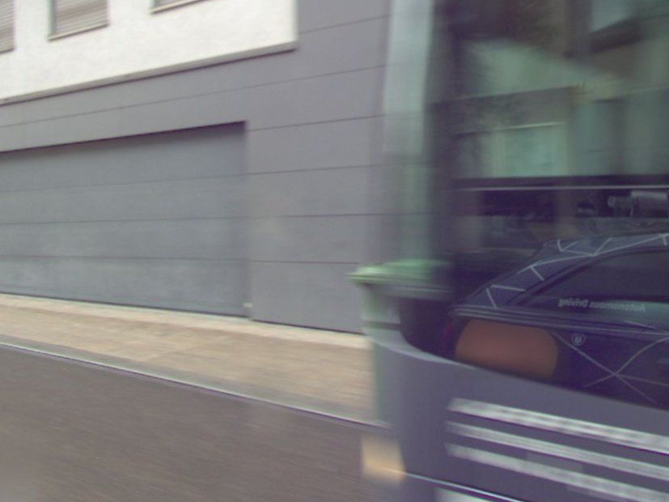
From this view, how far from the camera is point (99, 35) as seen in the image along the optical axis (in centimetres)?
1119

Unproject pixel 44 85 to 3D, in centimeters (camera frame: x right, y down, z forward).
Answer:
(-433, -242, 1200)

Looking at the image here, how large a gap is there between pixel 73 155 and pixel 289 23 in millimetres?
4363

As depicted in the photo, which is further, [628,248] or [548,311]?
[548,311]

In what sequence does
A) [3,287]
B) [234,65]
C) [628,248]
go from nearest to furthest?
[628,248]
[234,65]
[3,287]

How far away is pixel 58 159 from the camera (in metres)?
11.9

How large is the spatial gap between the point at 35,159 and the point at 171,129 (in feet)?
10.7

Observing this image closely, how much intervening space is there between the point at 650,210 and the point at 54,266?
8.75m

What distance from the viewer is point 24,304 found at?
12061 millimetres

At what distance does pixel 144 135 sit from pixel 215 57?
5.39 feet

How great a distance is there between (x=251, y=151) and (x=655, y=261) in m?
4.91

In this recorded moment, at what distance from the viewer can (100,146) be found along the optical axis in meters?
11.3

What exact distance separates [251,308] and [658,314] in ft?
15.7

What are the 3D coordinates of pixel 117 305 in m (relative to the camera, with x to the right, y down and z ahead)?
(-2.96, 0.70, 11.18)

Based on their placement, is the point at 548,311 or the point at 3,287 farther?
the point at 3,287

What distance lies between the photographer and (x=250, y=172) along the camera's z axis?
9394 mm

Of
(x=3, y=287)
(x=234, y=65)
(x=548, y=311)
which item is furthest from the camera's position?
(x=3, y=287)

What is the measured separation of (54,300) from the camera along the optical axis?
12.1m

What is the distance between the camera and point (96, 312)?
11.0 metres

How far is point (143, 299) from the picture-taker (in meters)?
10.9

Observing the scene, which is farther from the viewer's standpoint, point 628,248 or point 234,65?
point 234,65

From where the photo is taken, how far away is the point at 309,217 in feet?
29.3

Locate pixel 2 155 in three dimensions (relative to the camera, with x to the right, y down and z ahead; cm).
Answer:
(-524, -149, 1275)
